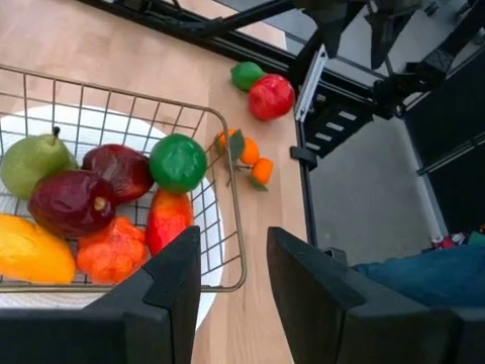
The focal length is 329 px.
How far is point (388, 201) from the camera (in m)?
2.037
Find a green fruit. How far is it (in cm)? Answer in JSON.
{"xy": [247, 74], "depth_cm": 61.2}
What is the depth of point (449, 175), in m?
2.087
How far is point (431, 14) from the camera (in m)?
3.713
